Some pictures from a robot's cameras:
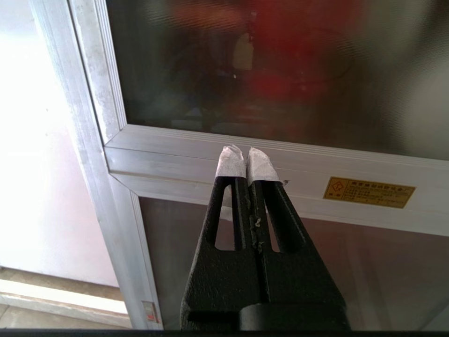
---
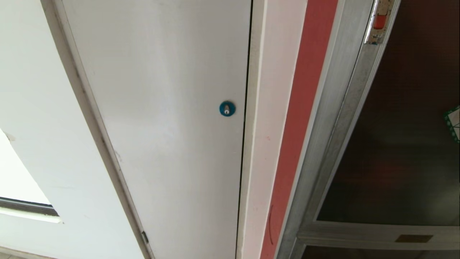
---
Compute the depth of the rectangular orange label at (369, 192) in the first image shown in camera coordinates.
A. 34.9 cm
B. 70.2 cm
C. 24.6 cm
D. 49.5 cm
A

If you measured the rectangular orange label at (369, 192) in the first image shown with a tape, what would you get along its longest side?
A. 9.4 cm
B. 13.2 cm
A

